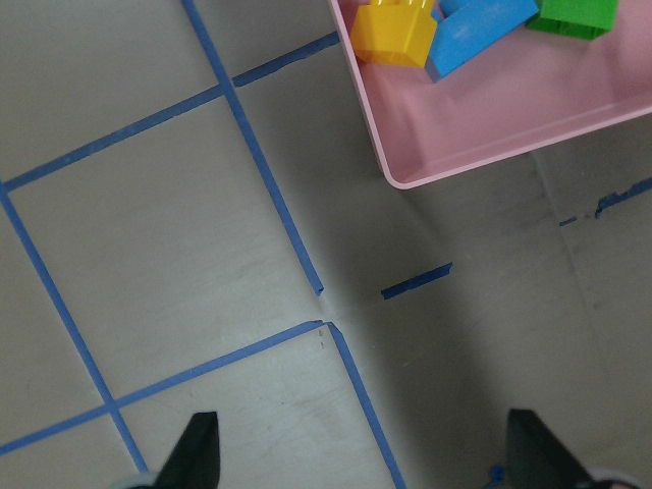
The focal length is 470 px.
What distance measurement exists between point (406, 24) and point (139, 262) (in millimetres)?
329

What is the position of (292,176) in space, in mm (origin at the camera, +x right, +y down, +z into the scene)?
(-36, -64, 453)

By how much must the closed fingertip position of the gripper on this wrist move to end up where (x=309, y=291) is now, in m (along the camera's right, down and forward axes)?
(-0.033, -0.011, 0.307)

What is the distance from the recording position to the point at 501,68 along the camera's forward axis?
1.437 feet

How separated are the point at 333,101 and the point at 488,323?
0.872 feet

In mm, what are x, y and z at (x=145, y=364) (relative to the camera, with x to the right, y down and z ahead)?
(-188, 122, 477)

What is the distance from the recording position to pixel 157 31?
0.436 m

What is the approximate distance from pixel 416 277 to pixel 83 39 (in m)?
0.387

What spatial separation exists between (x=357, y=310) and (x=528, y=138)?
0.764 feet

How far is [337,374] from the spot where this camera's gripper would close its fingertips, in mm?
326

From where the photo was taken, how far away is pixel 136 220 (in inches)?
18.07

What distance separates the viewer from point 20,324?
473 mm

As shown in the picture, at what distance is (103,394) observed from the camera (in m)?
0.482

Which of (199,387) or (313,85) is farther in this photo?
(199,387)

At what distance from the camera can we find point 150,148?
45.0 centimetres

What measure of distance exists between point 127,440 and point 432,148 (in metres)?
0.428

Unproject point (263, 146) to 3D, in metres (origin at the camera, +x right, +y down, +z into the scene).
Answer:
(-0.064, -0.093, 0.449)

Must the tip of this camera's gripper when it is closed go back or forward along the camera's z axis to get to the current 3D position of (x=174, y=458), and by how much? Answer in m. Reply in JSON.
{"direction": "back", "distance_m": 0.044}

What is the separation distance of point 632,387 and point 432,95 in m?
0.359

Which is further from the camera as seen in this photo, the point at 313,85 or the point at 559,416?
the point at 559,416

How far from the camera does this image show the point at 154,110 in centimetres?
44.5

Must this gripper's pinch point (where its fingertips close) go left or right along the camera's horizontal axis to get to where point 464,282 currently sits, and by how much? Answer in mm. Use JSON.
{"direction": "right", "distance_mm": 120}

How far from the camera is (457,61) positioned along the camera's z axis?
406 mm

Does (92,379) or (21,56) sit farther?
(92,379)

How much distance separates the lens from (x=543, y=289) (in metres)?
0.467
